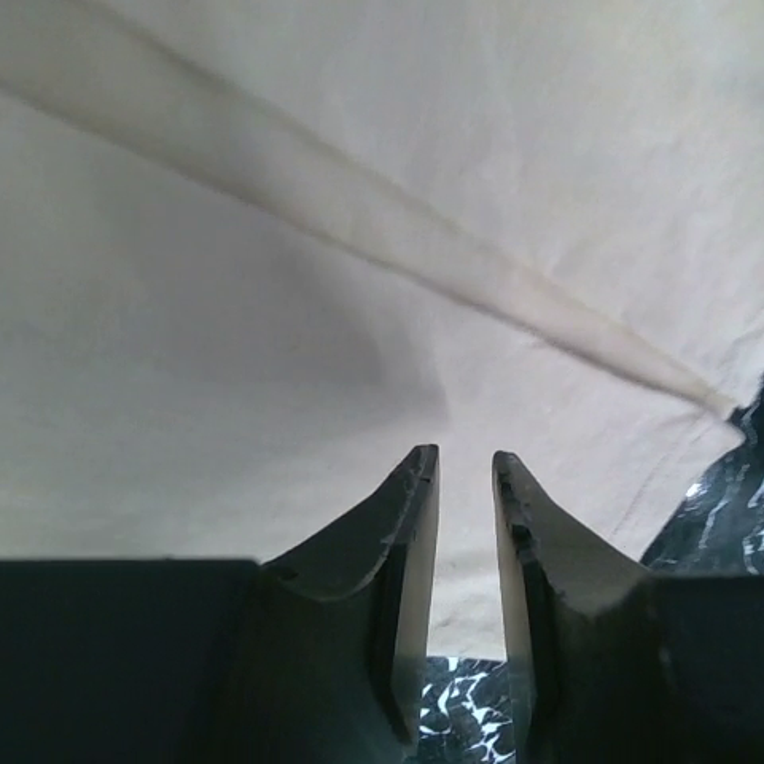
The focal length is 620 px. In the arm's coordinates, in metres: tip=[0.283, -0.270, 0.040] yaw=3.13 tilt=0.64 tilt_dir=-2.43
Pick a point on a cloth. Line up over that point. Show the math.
Cloth: at (288, 242)
Going straight down, the gripper lands at: (420, 421)
Offset right in the image: about -0.031 m
Offset up in the image: about 0.052 m
Image right, in the arm's axes = (cos(yaw), sin(yaw)) = (cos(3.13), sin(3.13)) = (-1.000, 0.012)
Image up, in the arm's axes = (-sin(yaw), cos(yaw)) = (-0.012, -1.000)
Move = offset right * image right + offset up * image up = -0.031 * (-1.000, 0.012) + 0.052 * (-0.012, -1.000) = (0.030, -0.052) m
Target = tip + move = (0.283, -0.270) + (0.030, -0.052) = (0.313, -0.322) m
Length of the move = sqrt(0.030^2 + (-0.052)^2) = 0.060 m
Lined up already (within 0.02 m)? 0.060 >= 0.02, so no
